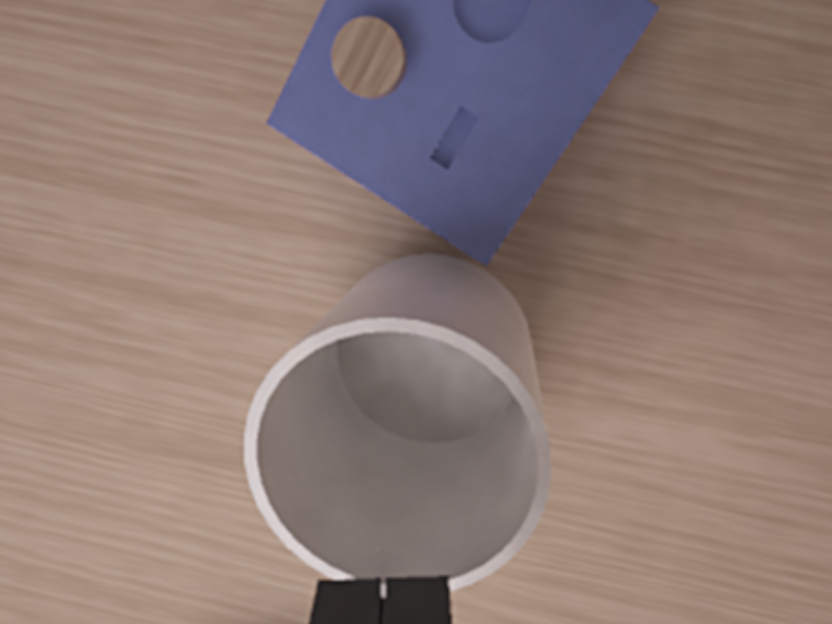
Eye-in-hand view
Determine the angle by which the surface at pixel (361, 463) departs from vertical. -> 0 degrees.
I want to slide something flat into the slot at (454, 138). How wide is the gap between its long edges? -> 0.006 m.
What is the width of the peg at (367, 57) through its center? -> 0.020 m.
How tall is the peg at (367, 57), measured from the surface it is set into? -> 0.009 m.
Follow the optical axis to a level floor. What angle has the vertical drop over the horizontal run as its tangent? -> 74 degrees.
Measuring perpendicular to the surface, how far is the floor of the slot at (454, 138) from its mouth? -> 0.004 m.
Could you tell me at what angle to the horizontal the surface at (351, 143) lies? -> 0 degrees.
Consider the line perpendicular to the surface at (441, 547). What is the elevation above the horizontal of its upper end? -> 0 degrees.
